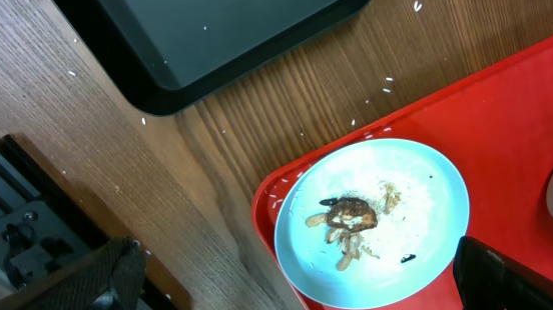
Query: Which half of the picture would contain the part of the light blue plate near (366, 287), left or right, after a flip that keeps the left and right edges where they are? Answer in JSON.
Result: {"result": "right"}
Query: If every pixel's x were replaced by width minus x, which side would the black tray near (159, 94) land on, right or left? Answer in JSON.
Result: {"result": "right"}
